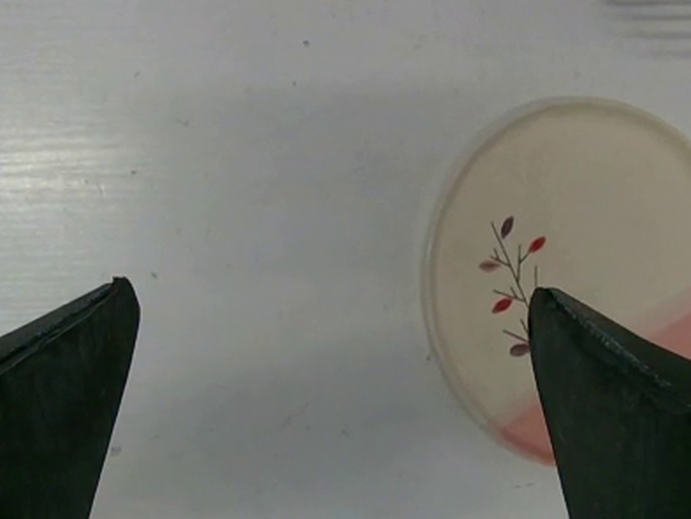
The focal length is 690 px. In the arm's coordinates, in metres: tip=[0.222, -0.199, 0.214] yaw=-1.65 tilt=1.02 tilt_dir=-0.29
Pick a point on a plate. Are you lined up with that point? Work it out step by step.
Plate: pixel (584, 199)
Where the gripper would land if lowered straight down: (217, 294)
Offset right in the picture ≈ 0.209 m
Offset up in the picture ≈ 0.057 m
Picture right, in the arm's axes = (cos(yaw), sin(yaw)) = (cos(-1.65), sin(-1.65)) = (-0.079, -0.997)
Picture up, in the arm's axes = (-sin(yaw), cos(yaw)) = (0.997, -0.079)
Move = offset right × picture right + offset up × picture up = 0.209 × (-0.079, -0.997) + 0.057 × (0.997, -0.079) = (0.040, -0.213) m
Target = tip + move = (0.222, -0.199) + (0.040, -0.213) = (0.262, -0.412) m
Length of the move = √(0.040² + (-0.213)²) = 0.217 m
Lined up (within 0.02 m)? 0.217 ≥ 0.02, so no
